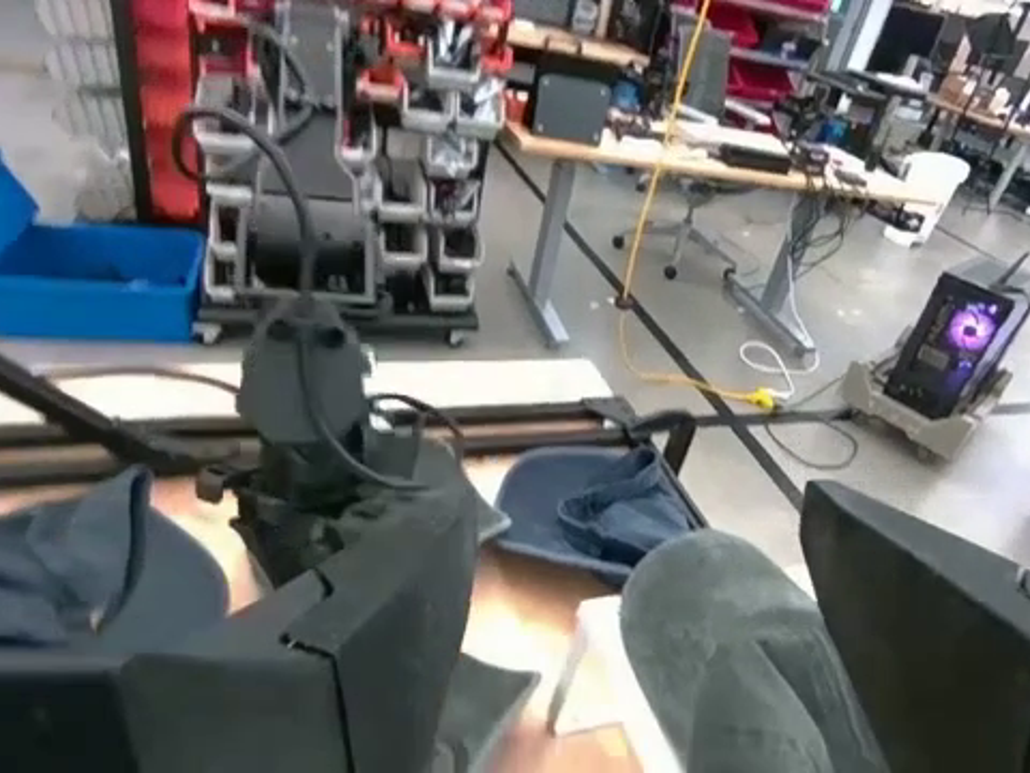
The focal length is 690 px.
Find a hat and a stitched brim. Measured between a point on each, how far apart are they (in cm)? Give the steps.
Hat: pixel (593, 503), depth ≈ 68.7 cm
Stitched brim: pixel (550, 473), depth ≈ 71.5 cm
Gap in the image plane ≈ 5.1 cm
Depth gap = 71.5 − 68.7 = 2.8 cm
Total distance = √(gap in the image plane² + depth gap²) = √(5.1² + 2.8²) = 5.8 cm
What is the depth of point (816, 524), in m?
0.100
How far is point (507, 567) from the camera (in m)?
0.636
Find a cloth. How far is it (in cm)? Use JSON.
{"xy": [16, 582], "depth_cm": 49.9}
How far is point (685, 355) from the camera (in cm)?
287.6
